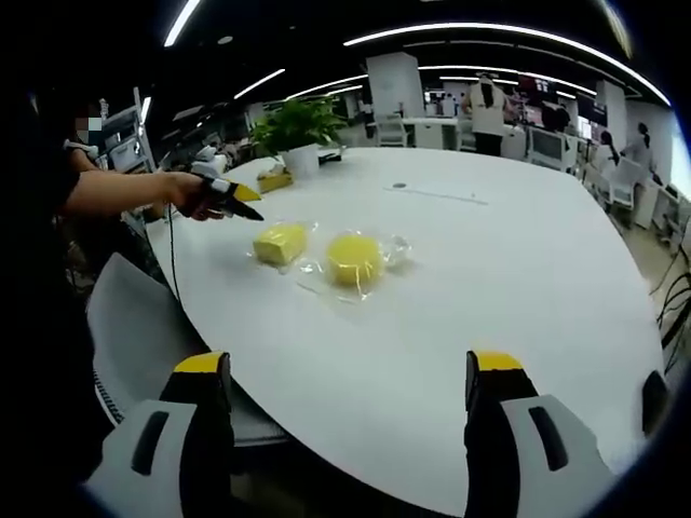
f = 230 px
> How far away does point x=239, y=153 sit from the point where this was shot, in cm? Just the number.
458.9
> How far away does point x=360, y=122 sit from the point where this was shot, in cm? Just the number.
480.3
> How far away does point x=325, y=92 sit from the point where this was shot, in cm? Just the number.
453.1
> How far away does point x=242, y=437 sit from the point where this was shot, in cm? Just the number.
15.4
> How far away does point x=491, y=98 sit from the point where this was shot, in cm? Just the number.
164.7
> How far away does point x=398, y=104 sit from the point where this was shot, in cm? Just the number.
431.0
